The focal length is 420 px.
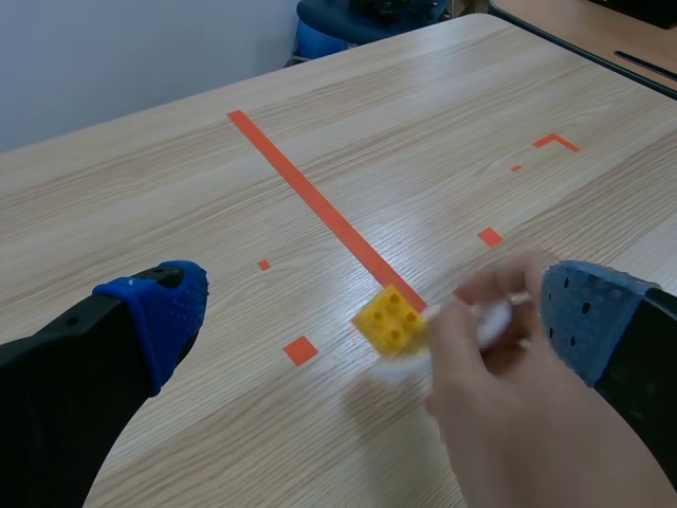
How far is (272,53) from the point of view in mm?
1675

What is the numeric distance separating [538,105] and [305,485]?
1.794 feet

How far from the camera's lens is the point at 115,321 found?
79 millimetres

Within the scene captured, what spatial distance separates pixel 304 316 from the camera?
0.34 metres

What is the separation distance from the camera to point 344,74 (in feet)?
1.91

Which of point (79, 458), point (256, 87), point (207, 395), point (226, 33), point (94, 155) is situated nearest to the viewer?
point (79, 458)

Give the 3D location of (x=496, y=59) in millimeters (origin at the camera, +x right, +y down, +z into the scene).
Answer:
(237, -311, 634)

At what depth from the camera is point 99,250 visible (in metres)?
0.37

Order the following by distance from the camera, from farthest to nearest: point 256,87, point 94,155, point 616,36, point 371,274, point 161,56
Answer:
1. point 161,56
2. point 616,36
3. point 256,87
4. point 94,155
5. point 371,274

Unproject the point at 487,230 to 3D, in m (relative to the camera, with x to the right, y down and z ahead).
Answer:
(0.143, -0.032, 0.410)

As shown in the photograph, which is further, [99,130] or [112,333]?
[99,130]

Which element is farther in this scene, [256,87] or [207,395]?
[256,87]

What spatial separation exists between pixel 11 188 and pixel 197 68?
3.606 ft

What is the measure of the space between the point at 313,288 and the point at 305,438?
12.3cm

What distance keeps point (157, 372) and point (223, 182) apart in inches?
14.52

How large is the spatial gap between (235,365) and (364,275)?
0.433 feet

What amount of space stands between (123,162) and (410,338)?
374 millimetres

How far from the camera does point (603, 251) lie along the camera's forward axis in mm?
399

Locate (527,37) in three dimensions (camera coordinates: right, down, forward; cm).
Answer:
(31.1, -37.7, 69.1)

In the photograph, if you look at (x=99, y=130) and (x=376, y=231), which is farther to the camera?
(x=99, y=130)

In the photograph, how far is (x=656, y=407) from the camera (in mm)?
78

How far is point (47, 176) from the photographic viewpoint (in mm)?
430

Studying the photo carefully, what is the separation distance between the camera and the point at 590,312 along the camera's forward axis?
0.302 ft
